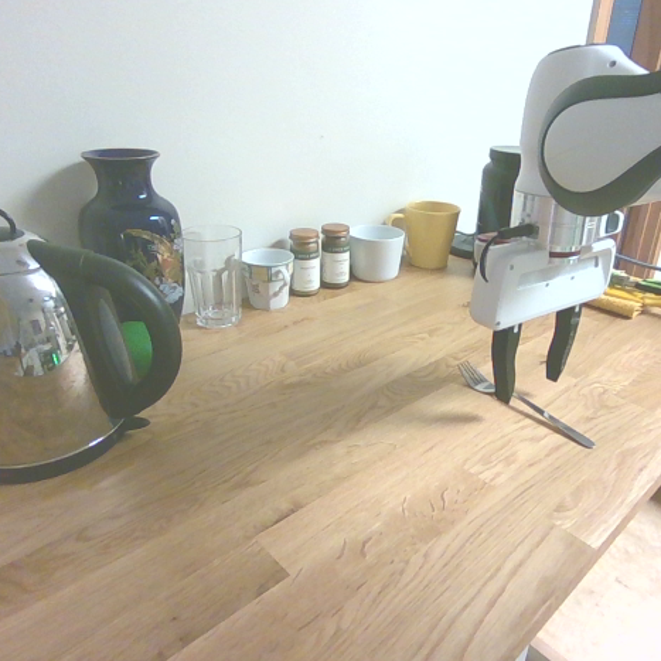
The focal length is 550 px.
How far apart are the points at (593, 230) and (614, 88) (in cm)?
18.3
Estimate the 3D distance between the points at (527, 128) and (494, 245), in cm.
11.6
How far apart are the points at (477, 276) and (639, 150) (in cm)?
19.6
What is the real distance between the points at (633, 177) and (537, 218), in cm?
15.1
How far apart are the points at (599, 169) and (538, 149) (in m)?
0.056
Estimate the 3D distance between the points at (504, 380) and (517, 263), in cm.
14.0
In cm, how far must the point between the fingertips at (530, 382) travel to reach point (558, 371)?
4.2
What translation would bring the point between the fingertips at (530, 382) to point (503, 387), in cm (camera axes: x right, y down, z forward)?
-3.8, 0.1, -3.1
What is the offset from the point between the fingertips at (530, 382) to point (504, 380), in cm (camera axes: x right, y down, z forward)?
-3.8, -0.7, -3.8
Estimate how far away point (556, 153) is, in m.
0.407
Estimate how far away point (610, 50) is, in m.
0.476
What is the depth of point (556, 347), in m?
0.647
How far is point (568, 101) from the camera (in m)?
0.401
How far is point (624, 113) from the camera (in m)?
0.373
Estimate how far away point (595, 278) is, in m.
0.617
